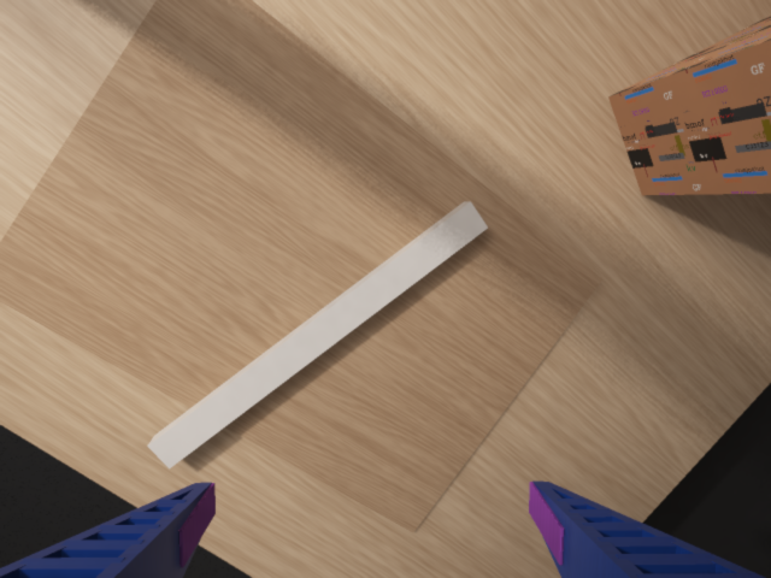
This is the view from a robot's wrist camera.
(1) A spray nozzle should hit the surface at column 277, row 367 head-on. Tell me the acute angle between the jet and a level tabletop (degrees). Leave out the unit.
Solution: 90
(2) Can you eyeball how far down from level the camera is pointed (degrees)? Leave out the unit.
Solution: 77
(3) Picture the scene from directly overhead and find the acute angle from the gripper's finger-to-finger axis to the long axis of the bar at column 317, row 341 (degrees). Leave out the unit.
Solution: 37
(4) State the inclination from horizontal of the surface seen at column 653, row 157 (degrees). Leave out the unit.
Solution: 90
